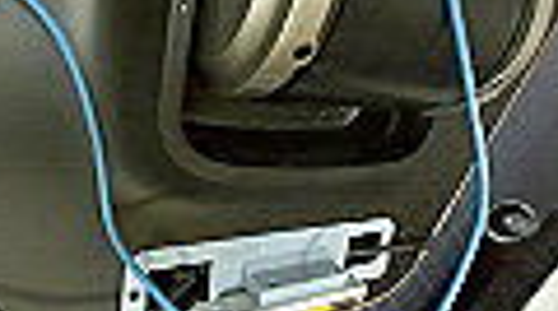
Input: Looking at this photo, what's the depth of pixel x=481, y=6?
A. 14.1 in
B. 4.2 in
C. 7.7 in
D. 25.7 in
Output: C.
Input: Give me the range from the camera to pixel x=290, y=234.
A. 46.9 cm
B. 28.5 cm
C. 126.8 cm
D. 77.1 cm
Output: B.
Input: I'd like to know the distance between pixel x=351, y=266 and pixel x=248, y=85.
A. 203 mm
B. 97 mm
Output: A.
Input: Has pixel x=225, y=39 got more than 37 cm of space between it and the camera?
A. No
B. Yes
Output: A.
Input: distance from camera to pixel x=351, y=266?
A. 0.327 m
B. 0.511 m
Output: A.
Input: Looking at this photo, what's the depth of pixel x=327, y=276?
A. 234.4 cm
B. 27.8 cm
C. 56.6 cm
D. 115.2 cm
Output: B.
